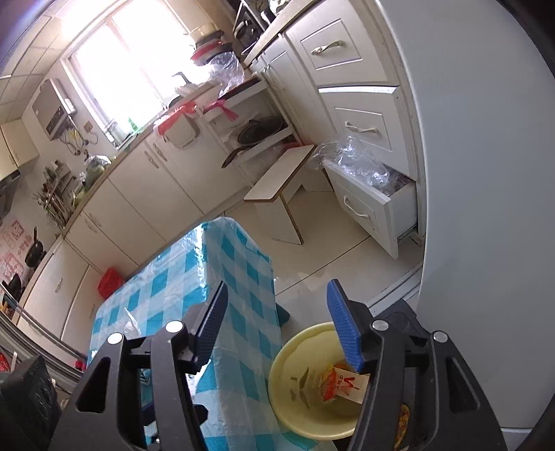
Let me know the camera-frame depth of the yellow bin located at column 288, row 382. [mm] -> 354
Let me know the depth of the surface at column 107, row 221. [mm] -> 1170
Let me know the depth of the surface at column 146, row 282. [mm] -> 424
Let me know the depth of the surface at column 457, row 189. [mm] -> 143
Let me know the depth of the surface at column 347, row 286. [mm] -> 658
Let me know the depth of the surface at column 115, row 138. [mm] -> 1360
